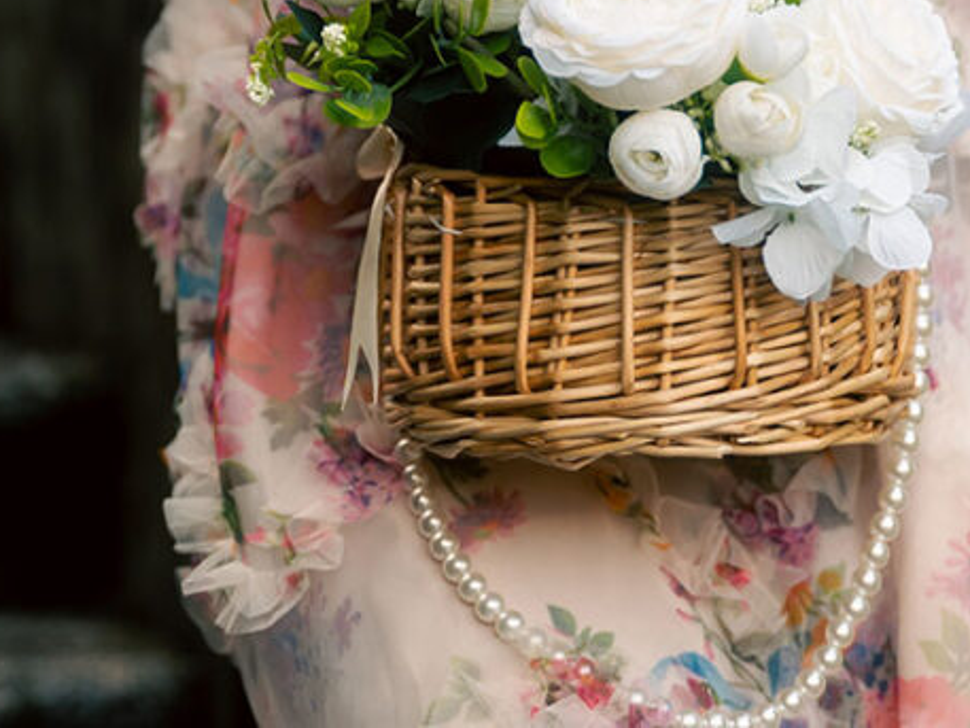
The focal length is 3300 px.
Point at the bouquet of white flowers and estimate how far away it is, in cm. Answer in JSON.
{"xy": [610, 35], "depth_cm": 113.5}
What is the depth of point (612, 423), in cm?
115.8
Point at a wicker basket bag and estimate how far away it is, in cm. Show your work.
Location: (616, 315)
Endpoints: (355, 319), (911, 315)
Apparent size = √((911 - 355)² + (319 - 315)²) = 556 px
Physical size ≈ 19.8 cm
Depth = focal length · physical size / apparent size = 3300 · 19.8 / 556 = 117.5 cm
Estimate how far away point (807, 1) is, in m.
1.21
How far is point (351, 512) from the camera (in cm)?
130.0
